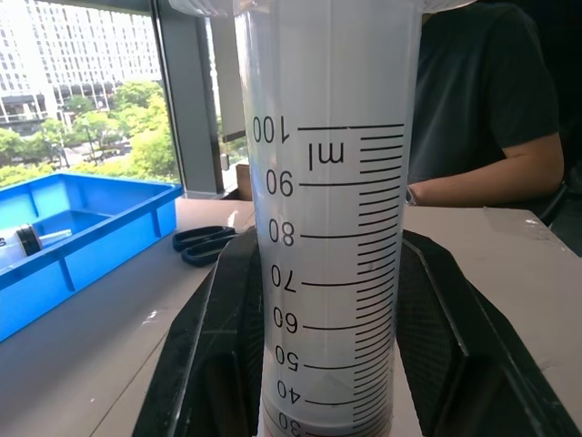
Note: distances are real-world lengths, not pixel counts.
The segment joining point <432, 79> and point <513, 78> has a length of 5.4 inches.
The depth of point <38, 222> is 22.5 inches.
The depth gap between point <320, 368> and the farther point <65, 215> is 20.3 inches.
The camera is separated from point <476, 121> by 26.3 inches.
Between point <513, 78> and point <235, 280>, the nearer to the camera turns out to be point <235, 280>.
